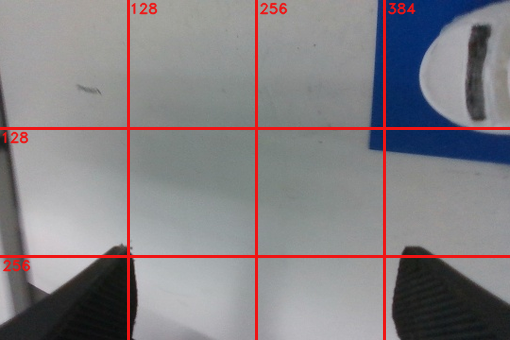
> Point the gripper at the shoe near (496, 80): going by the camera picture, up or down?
Going by the hand-eye camera, the hand must shift toward the shoe near (496, 80) up.
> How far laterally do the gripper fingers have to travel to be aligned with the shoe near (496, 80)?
I need to move sideways to line up with the shoe near (496, 80), and the move is 11.0 cm right.
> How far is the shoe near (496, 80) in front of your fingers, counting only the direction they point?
The forward distance from the fingertips along the approach axis to the shoe near (496, 80) is 9.8 cm.
